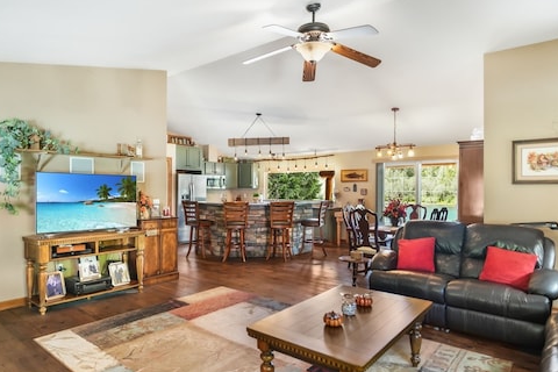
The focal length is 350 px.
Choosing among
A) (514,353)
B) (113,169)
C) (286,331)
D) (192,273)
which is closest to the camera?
(286,331)

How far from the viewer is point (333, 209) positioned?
846 centimetres

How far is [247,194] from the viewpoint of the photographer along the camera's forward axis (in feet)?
34.7

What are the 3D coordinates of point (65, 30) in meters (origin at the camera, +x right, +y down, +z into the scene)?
(-2.00, -1.44, 3.24)

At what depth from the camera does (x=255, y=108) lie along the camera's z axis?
22.9 feet

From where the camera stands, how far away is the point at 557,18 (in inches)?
141

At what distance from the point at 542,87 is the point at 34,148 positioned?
5506 millimetres

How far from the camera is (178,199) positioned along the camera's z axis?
834 centimetres

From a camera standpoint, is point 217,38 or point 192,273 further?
point 192,273

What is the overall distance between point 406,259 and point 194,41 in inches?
132

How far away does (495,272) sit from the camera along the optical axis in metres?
3.40

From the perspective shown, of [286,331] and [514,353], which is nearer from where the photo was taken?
[286,331]

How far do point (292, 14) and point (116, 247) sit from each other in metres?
3.40

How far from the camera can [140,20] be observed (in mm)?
3264

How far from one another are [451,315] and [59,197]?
13.8 feet

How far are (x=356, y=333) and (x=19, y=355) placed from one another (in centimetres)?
261

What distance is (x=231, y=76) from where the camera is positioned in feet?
18.8

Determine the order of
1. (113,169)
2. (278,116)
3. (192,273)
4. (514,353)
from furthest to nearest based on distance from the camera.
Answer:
1. (278,116)
2. (192,273)
3. (113,169)
4. (514,353)

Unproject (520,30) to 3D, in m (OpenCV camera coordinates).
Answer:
(2.43, -1.56, 3.86)

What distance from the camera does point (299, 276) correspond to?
17.6 ft

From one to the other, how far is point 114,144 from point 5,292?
2.13 m

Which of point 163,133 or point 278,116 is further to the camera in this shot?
point 278,116

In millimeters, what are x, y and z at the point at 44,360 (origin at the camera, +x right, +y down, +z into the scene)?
(-1798, 1342, 2501)
